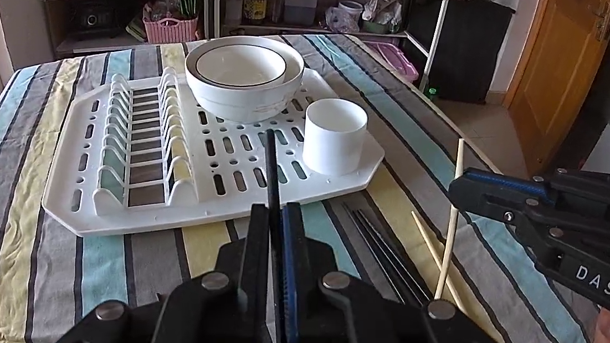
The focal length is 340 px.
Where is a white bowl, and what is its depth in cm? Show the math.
Location: (245, 105)
Endpoints: (186, 80), (301, 80)
Apparent span = 301 - 186 = 115 px
Real span: about 13.8 cm
Depth = focal length * real span / apparent span = 340 * 13.8 / 115 = 40.8 cm
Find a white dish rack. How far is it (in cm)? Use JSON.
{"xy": [141, 160], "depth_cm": 38.1}
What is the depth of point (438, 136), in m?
0.467
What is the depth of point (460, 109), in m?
1.877
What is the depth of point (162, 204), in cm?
32.5
